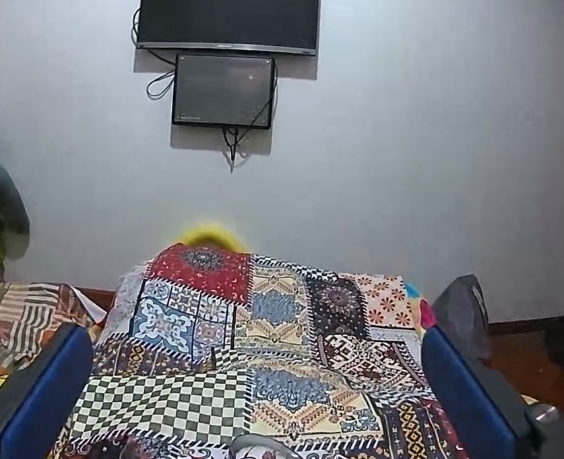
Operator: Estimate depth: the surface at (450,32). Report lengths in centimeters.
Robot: roughly 157.6 centimeters
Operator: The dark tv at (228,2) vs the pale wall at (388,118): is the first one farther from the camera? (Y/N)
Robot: N
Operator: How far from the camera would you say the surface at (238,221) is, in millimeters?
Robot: roughly 1714 millimeters
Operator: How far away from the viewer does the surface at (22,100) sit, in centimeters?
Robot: roughly 149.3 centimeters
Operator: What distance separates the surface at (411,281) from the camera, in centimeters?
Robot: roughly 184.3 centimeters
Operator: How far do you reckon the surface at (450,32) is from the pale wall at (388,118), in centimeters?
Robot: roughly 52.8 centimeters
